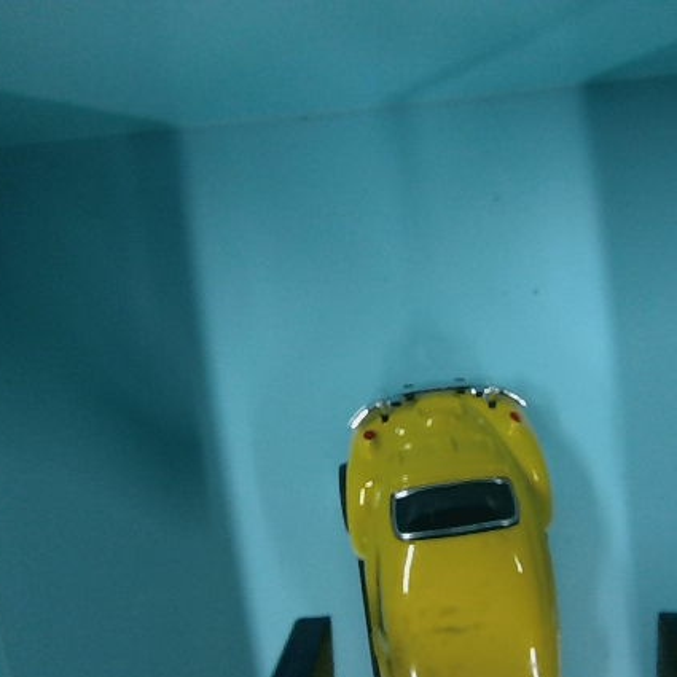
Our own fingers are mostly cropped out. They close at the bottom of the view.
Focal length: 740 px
Does aligning the hand with the car seen at (443, 477) involve moving right? Return JSON.

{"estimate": false}

Compute the up-down displacement of the car seen at (443, 477) from the gripper's pointing axis in the tool frame. [inches] Return JSON. Positive means up.

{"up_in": 1.6}

